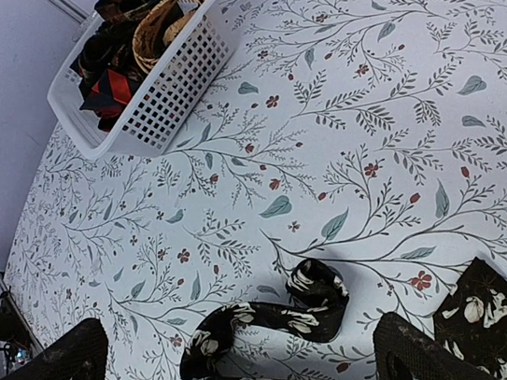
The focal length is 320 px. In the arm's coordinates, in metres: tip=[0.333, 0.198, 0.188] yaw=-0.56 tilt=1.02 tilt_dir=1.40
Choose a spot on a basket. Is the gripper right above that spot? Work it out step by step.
Basket: pixel (190, 63)
Spot straight below the gripper: (356, 318)
Error right in the image ≈ -0.127 m
Error up in the image ≈ 0.286 m
Image right, in the arm's axes = (cos(yaw), sin(yaw)) = (cos(-0.56), sin(-0.56)) = (0.847, -0.531)
Image up, in the arm's axes = (-sin(yaw), cos(yaw)) = (0.531, 0.847)
Move = error right · image right + error up · image up = -0.127 · (0.847, -0.531) + 0.286 · (0.531, 0.847) = (0.044, 0.310) m
Goal = tip + move = (0.333, 0.198) + (0.044, 0.310) = (0.377, 0.508) m
Length of the move = √(0.044² + 0.310²) = 0.313 m
Lined up (within 0.02 m)? 0.313 ≥ 0.02, so no
